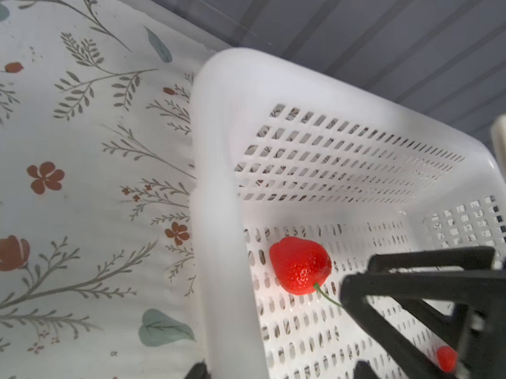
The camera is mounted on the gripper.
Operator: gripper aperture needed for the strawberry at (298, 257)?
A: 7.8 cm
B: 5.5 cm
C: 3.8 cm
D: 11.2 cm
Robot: C
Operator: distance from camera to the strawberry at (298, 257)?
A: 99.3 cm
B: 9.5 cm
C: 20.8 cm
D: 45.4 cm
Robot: C
